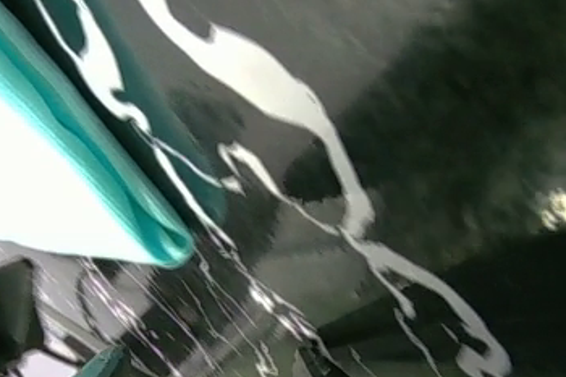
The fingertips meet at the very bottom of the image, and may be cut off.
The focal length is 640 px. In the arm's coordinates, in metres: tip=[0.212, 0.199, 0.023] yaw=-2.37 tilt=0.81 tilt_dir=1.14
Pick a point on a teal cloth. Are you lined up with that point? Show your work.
Teal cloth: pixel (88, 173)
Spot straight below the gripper: (259, 312)
Error right in the image ≈ -0.040 m
Error up in the image ≈ 0.032 m
Image right, in the arm's axes = (cos(yaw), sin(yaw)) = (cos(-2.37), sin(-2.37)) = (-0.717, -0.697)
Image up, in the arm's axes = (-sin(yaw), cos(yaw)) = (0.697, -0.717)
Move = error right × image right + error up × image up = -0.040 × (-0.717, -0.697) + 0.032 × (0.697, -0.717) = (0.051, 0.005) m
Goal = tip + move = (0.212, 0.199) + (0.051, 0.005) = (0.263, 0.204) m
Length of the move = √(0.051² + 0.005²) = 0.051 m
Lined up (within 0.02 m)? 0.051 ≥ 0.02, so no
